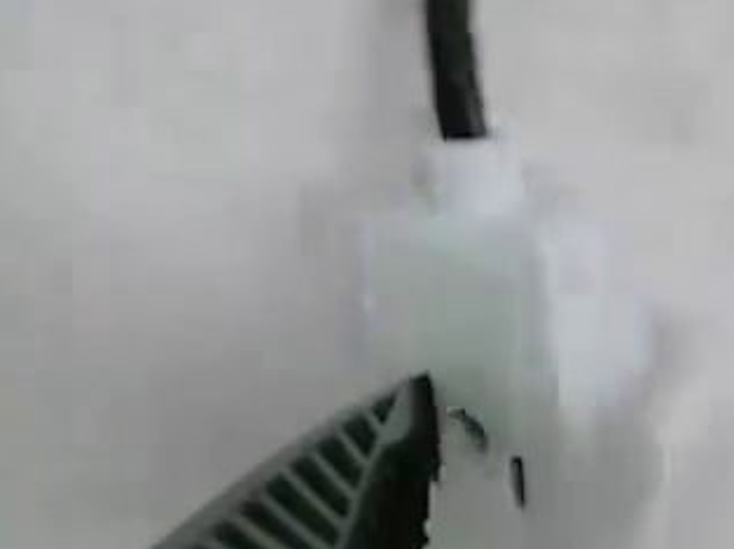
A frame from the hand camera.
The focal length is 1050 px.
Operator: How far off is the white two-prong plug at pixel column 489, row 293 from whoever took this picture in centimeters? Round it. Just the number.
Robot: 12
Operator: Quick one: depth of pixel column 592, row 47 in centimeters? Round it. Just the number.
Robot: 12
Operator: Pixel column 284, row 272 — depth in centimeters? Round it. Just the number.
Robot: 13
Operator: camera to pixel column 543, row 358 distance pls
In centimeters, please. Round it. Just the number.
Robot: 12
Operator: what is distance of pixel column 122, row 272 to the camera
In centimeters, please. Round it. Just the number.
Robot: 14
Operator: How far away from the viewer does pixel column 431, row 262 sit in centimeters? Round it. Just the number.
Robot: 13
